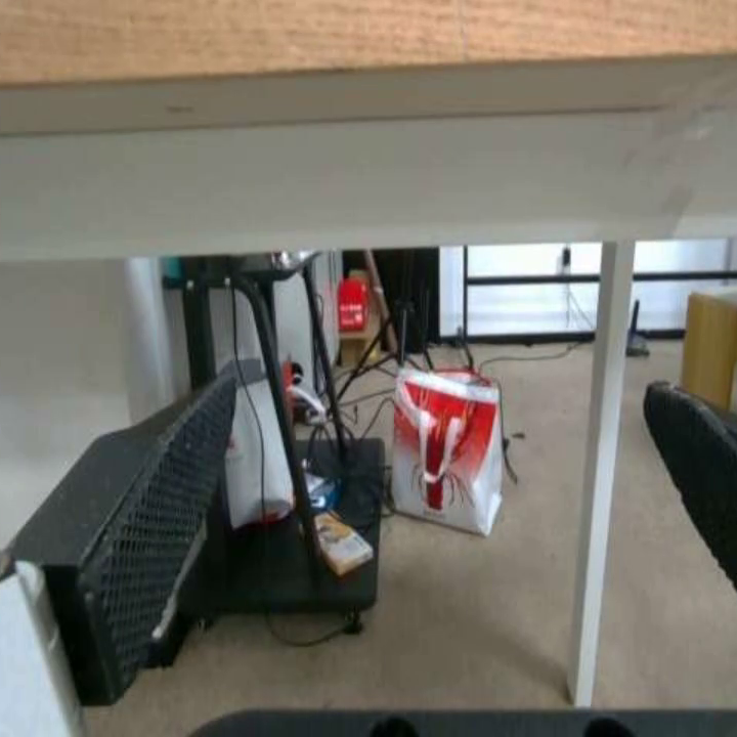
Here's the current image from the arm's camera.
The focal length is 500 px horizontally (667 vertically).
the red-and-white bag width estimate:
0.3 m.
